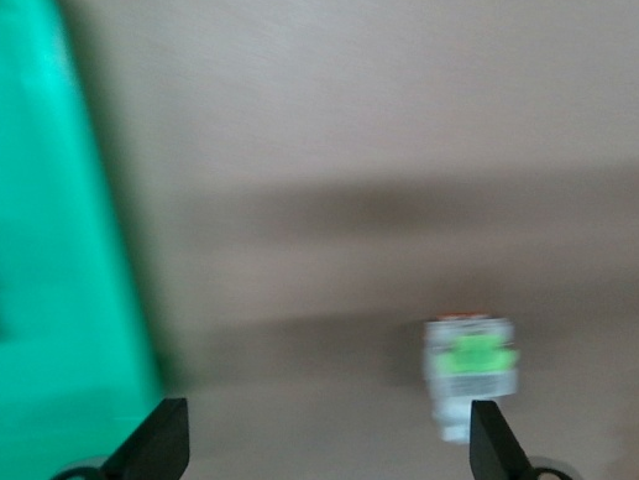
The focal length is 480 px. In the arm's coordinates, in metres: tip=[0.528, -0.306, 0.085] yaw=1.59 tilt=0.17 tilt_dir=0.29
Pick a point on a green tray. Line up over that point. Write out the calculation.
Green tray: at (58, 375)
Going straight down, the gripper lands at: (333, 298)
Error right in the picture ≈ -0.150 m
Error up in the picture ≈ -0.037 m
Picture right, in the arm's axes = (cos(yaw), sin(yaw)) = (cos(1.59), sin(1.59)) = (-0.019, 1.000)
Picture up, in the arm's axes = (-sin(yaw), cos(yaw)) = (-1.000, -0.019)
Move = error right × picture right + error up × picture up = -0.150 × (-0.019, 1.000) + (-0.037) × (-1.000, -0.019) = (0.040, -0.149) m
Goal = tip + move = (0.528, -0.306) + (0.040, -0.149) = (0.568, -0.455) m
Distance to move = √(0.040² + (-0.149)²) = 0.154 m
Lined up before moving (within 0.02 m)? 0.154 ≥ 0.02, so no
